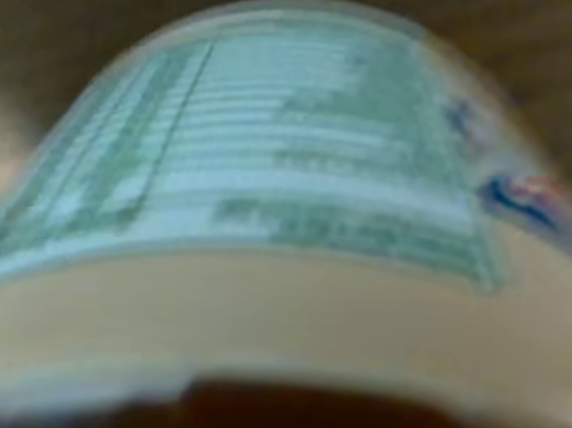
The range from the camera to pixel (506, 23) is 7.5cm.
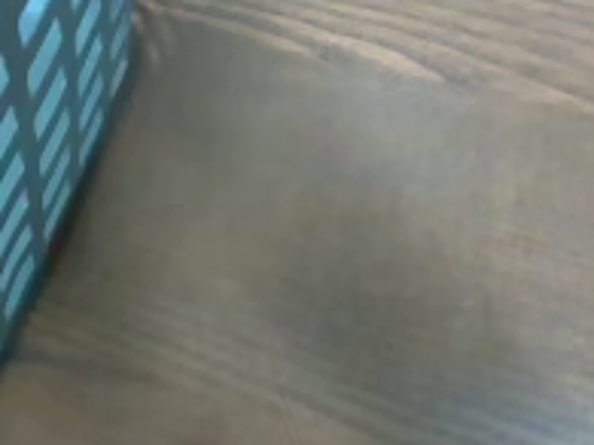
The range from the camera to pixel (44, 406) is 38.4cm.
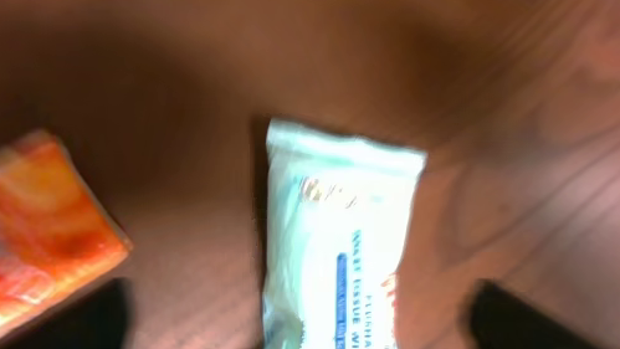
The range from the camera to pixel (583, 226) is 27.6cm.
